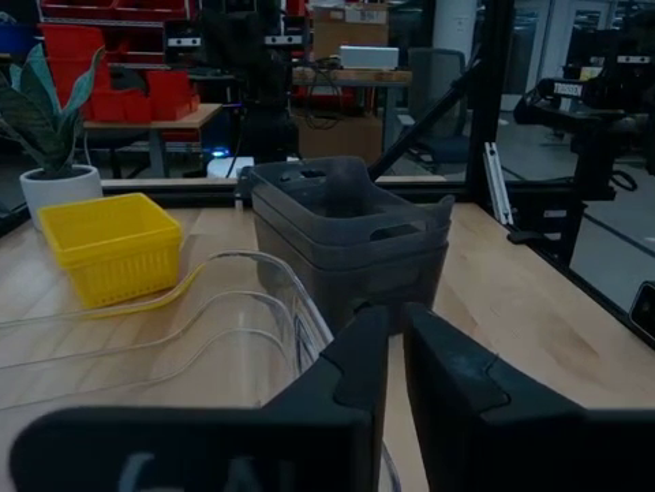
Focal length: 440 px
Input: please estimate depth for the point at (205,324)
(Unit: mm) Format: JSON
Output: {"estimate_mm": 435}
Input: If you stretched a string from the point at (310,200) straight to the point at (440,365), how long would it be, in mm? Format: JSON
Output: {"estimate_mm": 472}
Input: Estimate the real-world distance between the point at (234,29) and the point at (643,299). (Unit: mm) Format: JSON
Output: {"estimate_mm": 514}
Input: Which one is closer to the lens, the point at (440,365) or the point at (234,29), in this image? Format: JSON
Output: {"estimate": "point at (440,365)"}
